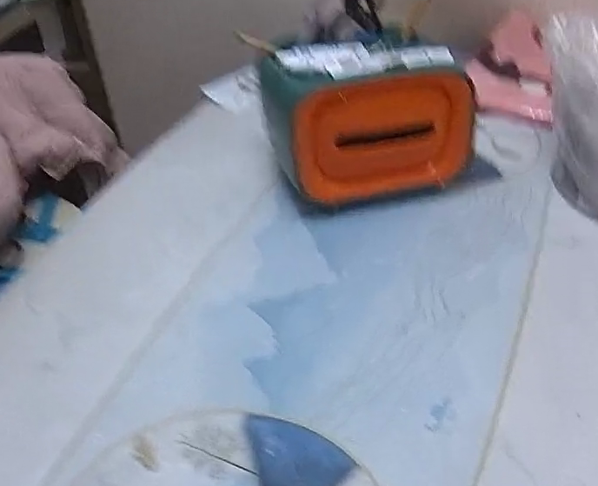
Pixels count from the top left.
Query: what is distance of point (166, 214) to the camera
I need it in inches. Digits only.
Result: 27
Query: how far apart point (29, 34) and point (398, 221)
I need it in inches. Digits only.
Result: 127
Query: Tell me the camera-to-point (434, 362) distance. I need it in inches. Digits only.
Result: 20
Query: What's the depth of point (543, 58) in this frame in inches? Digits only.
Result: 37
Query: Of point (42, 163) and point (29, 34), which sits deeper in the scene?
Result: point (29, 34)
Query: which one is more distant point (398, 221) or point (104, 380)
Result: point (398, 221)
